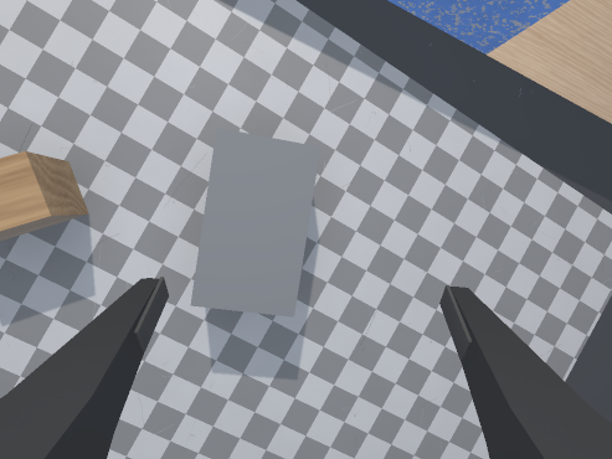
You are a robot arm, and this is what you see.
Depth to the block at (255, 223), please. 0.191 meters
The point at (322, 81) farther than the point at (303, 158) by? 0.045 meters
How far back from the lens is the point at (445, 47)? 0.249 meters
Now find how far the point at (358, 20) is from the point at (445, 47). 0.063 meters
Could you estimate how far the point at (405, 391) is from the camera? 0.260 meters
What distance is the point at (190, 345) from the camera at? 0.237 meters
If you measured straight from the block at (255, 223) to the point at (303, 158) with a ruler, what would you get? 0.043 meters
